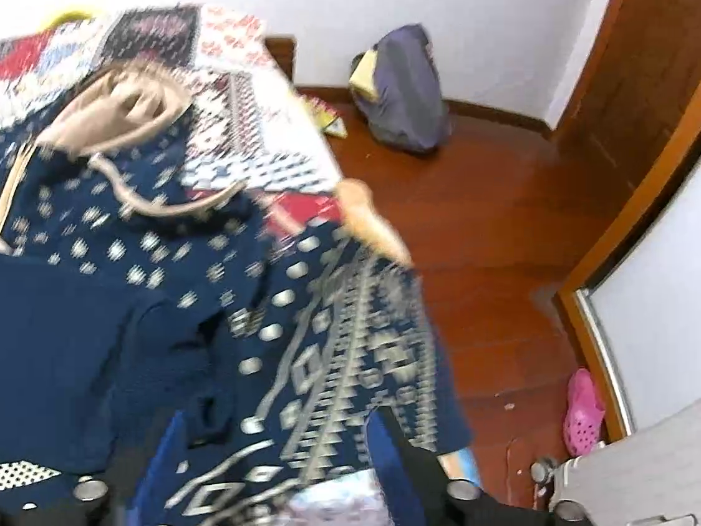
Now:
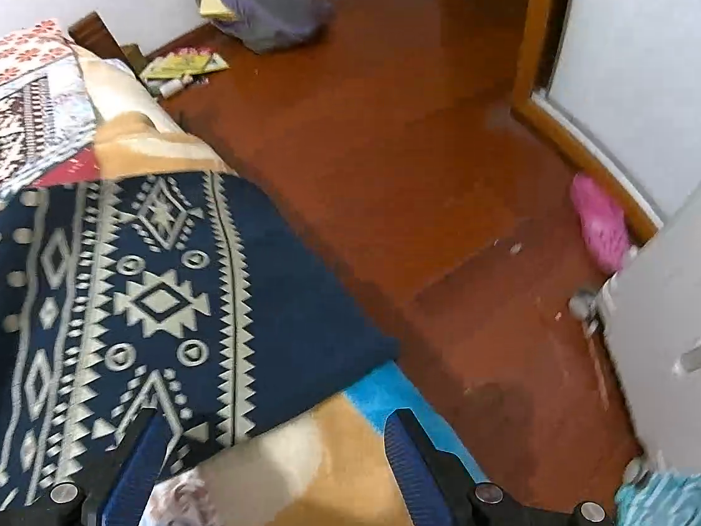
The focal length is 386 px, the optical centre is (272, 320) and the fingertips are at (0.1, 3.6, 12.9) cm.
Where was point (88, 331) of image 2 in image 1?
[350, 351]
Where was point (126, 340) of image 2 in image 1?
[376, 368]
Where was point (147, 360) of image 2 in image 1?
[388, 387]
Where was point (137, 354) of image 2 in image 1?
[383, 380]
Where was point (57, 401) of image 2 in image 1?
[324, 389]
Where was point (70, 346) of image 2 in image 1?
[336, 354]
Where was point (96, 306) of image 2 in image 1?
[357, 336]
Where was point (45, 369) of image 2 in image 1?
[316, 361]
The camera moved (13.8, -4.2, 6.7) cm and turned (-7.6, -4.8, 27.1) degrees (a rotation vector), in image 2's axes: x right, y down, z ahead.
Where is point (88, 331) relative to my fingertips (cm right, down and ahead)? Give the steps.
In image 1: (350, 351)
Lens distortion: large, but it has little effect on this depth
Corrected for the turn = (350, 351) rotated by (7.6, 4.8, -27.1) degrees = (377, 254)
Shift in x = 377 − 88 = 289 px
Pixels from centre = 377 − 272 = 105 px
Depth = (focal length × move right − pixels from centre × move ahead) / shift = (386 × 13.8 − 105 × 6.7) / 289 = (5326.8 − 703.5) / 289 = 4623.3 / 289 = 16.0 cm
Right of the camera ≈ -8.3 cm
Down from the camera ≈ 0.5 cm
From the fingertips = (right, down, depth) − fingertips = (-8.3, 0.5, 16.0) − (0.1, 3.6, 12.9) = (-8.4, -3.1, 3.1) cm
Between the fingers? no
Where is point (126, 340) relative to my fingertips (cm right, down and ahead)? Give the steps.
In image 1: (376, 368)
Lens distortion: small
Corrected for the turn = (376, 368) rotated by (7.6, 4.8, -27.1) degrees = (409, 257)
Shift in x = 409 − 126 = 283 px
Pixels from centre = 409 − 272 = 137 px
Depth = (focal length × move right − pixels from centre × move ahead) / shift = (386 × 13.8 − 137 × 6.7) / 283 = (5326.8 − 917.9) / 283 = 4408.9 / 283 = 15.6 cm
Right of the camera ≈ -6.2 cm
Down from the camera ≈ 0.9 cm
From the fingertips = (right, down, depth) − fingertips = (-6.2, 0.9, 15.6) − (0.1, 3.6, 12.9) = (-6.3, -2.7, 2.7) cm
Between the fingers? no
